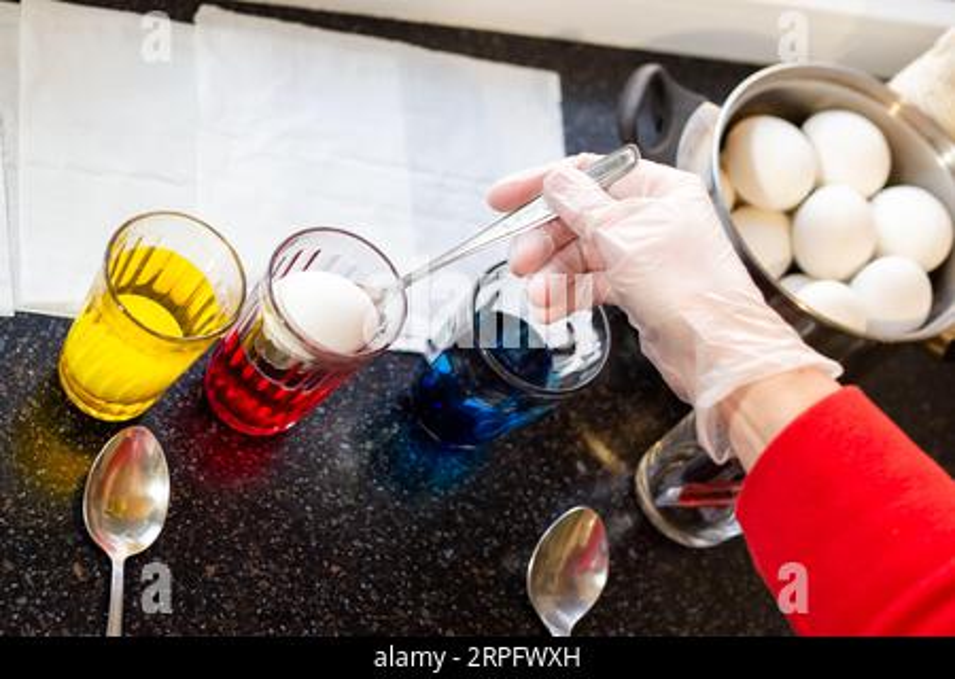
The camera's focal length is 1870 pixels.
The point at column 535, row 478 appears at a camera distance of 100.3 cm.
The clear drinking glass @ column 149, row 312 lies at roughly 88.5 cm from the camera.
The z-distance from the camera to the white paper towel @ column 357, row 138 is 106.3 cm.
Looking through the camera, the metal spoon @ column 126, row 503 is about 89.1 cm away.
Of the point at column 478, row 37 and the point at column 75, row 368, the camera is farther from the point at column 478, row 37.
